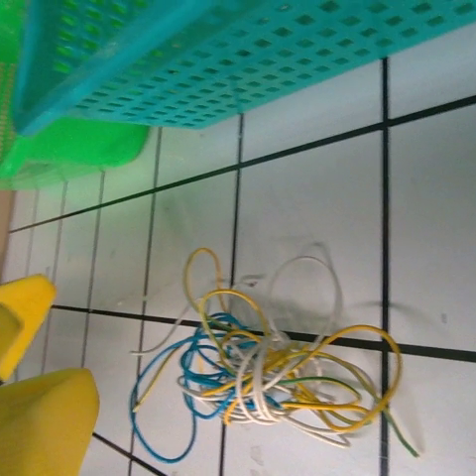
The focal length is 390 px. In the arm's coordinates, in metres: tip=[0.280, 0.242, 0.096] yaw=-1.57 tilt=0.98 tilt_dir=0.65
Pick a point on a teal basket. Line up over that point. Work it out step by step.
Teal basket: at (182, 63)
Going straight down, the gripper lands at: (430, 368)
Error right in the picture ≈ -0.057 m
Error up in the picture ≈ 0.125 m
Picture right, in the arm's axes = (cos(yaw), sin(yaw)) = (cos(-1.57), sin(-1.57)) = (0.001, -1.000)
Picture up, in the arm's axes = (-sin(yaw), cos(yaw)) = (1.000, 0.001)
Move = error right × picture right + error up × picture up = -0.057 × (0.001, -1.000) + 0.125 × (1.000, 0.001) = (0.125, 0.057) m
Goal = tip + move = (0.280, 0.242) + (0.125, 0.057) = (0.405, 0.299) m
Distance to move = √(0.125² + 0.057²) = 0.137 m
Lined up already (within 0.02 m)? 0.137 ≥ 0.02, so no
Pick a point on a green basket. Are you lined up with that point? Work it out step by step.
Green basket: at (74, 148)
Going straight down, the gripper lands at: (430, 368)
Error right in the picture ≈ -0.217 m
Error up in the picture ≈ 0.151 m
Picture right, in the arm's axes = (cos(yaw), sin(yaw)) = (cos(-1.57), sin(-1.57)) = (0.001, -1.000)
Picture up, in the arm's axes = (-sin(yaw), cos(yaw)) = (1.000, 0.001)
Move = error right × picture right + error up × picture up = -0.217 × (0.001, -1.000) + 0.151 × (1.000, 0.001) = (0.151, 0.217) m
Goal = tip + move = (0.280, 0.242) + (0.151, 0.217) = (0.431, 0.459) m
Distance to move = √(0.151² + 0.217²) = 0.264 m
Lined up (within 0.02 m)? 0.264 ≥ 0.02, so no
